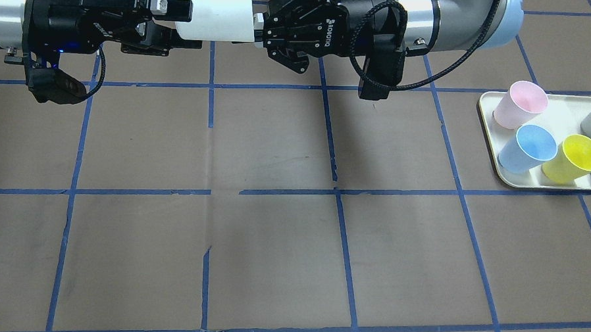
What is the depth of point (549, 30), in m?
1.094
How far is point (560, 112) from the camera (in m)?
0.972
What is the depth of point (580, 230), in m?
0.846
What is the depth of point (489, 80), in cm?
100.5
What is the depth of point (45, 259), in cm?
77.8
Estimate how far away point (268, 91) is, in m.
0.971
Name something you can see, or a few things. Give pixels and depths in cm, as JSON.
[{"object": "yellow plastic cup", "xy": [578, 154], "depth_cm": 87.4}, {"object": "pink plastic cup", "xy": [524, 100], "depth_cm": 93.4}, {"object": "cream plastic tray", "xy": [495, 135], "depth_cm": 93.9}]
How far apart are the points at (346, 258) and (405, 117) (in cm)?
32.8
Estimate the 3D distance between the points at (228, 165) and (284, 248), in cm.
18.6
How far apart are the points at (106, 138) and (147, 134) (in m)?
0.079
